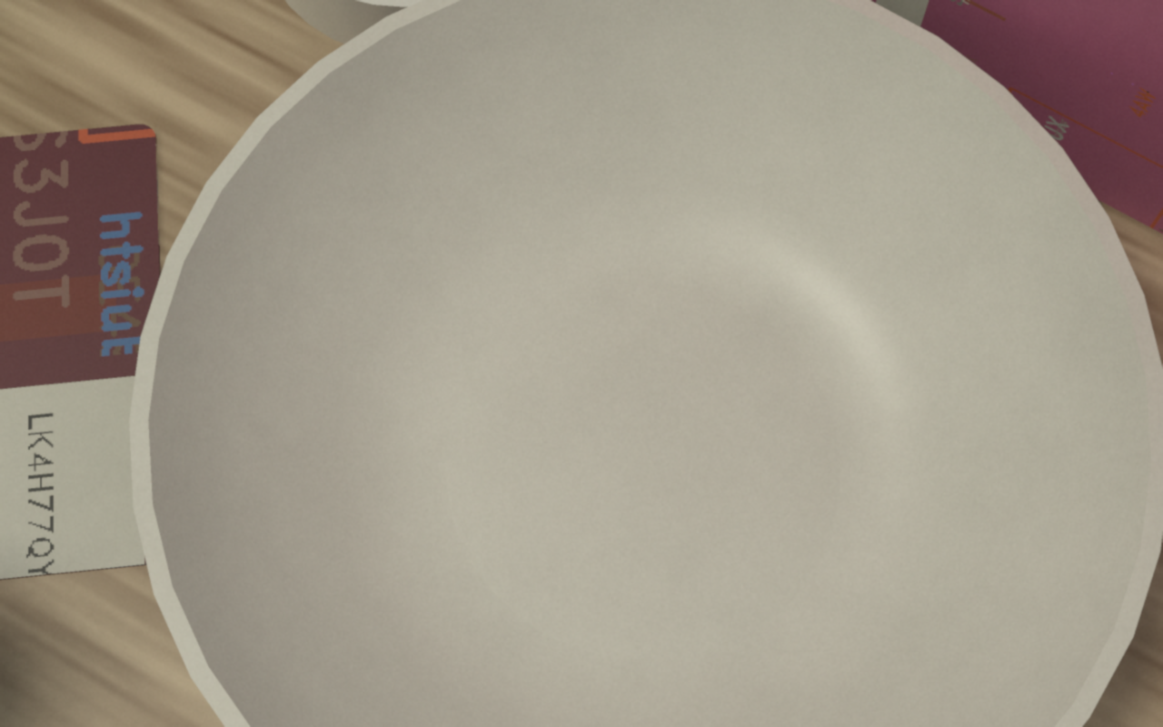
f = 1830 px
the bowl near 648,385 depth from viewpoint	33 centimetres
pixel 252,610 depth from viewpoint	29 centimetres
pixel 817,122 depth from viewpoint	32 centimetres
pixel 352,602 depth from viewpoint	30 centimetres
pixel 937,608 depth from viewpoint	30 centimetres
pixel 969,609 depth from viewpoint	30 centimetres
